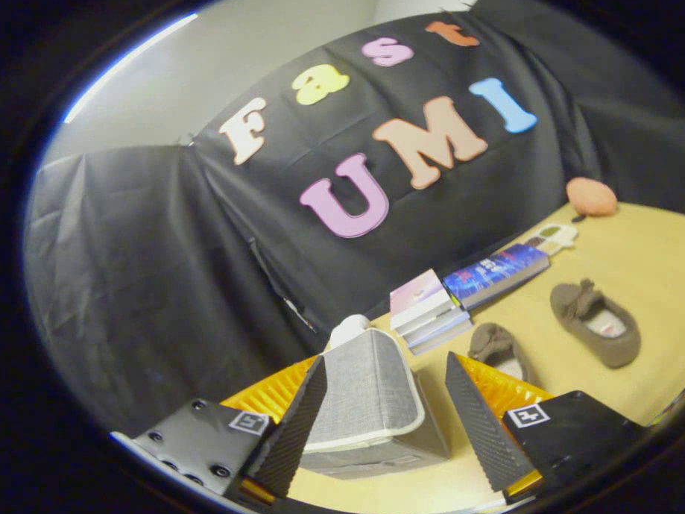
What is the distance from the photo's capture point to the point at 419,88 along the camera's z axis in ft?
2.301

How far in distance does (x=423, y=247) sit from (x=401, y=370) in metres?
0.680

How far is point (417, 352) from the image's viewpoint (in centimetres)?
51.2

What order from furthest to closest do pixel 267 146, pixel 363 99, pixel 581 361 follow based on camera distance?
pixel 267 146
pixel 363 99
pixel 581 361

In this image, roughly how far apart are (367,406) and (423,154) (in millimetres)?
885

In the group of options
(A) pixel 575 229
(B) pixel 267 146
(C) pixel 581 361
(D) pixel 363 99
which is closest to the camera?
(C) pixel 581 361

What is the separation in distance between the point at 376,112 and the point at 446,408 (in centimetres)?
103.6

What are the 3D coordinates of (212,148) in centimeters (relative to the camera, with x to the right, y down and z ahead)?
(-66.5, -59.3, 95.9)

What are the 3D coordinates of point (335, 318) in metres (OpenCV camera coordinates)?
(-0.037, 0.319, 1.076)

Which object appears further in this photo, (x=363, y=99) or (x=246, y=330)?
(x=246, y=330)

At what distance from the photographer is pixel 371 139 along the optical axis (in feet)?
2.667

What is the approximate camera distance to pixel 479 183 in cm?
77.3

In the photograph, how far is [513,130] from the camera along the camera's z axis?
2.170 feet

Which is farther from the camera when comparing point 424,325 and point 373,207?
point 373,207

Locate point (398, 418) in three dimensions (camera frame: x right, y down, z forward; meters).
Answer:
(0.045, 0.181, 0.184)

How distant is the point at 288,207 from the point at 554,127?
4.017ft

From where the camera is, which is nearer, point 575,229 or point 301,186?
point 575,229

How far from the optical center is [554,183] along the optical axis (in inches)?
26.59

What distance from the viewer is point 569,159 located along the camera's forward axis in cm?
62.1

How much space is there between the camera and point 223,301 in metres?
0.867

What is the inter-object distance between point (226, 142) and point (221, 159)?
3.62 inches

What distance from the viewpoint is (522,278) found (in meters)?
0.461

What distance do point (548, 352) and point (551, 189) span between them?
0.841 m
